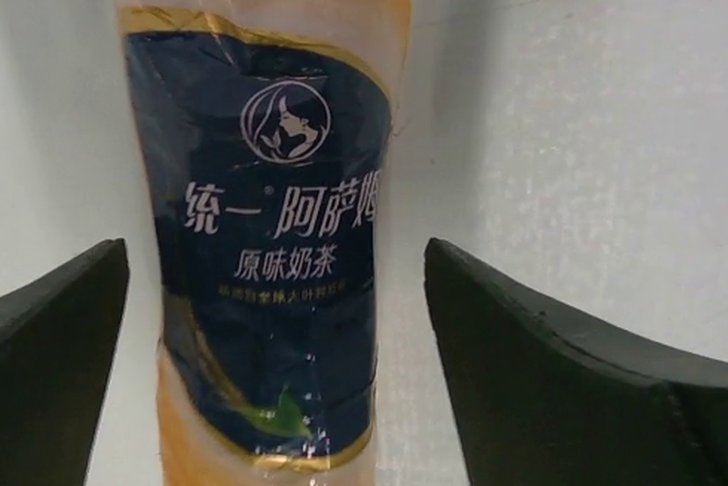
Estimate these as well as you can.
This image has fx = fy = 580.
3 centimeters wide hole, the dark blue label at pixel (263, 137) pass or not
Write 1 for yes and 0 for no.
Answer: 0
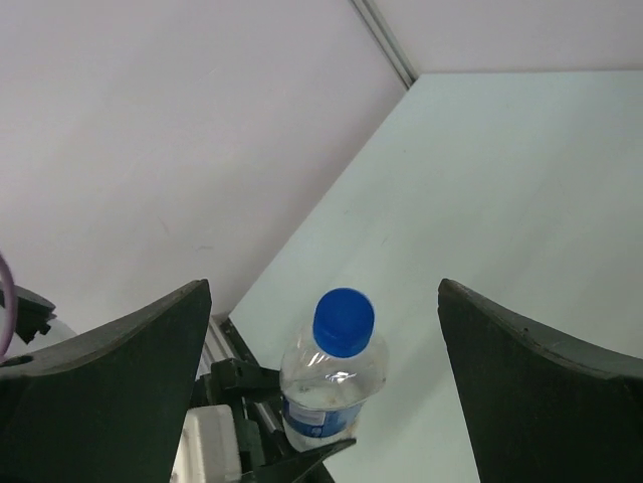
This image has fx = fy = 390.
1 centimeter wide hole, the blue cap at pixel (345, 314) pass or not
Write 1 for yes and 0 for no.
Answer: 0
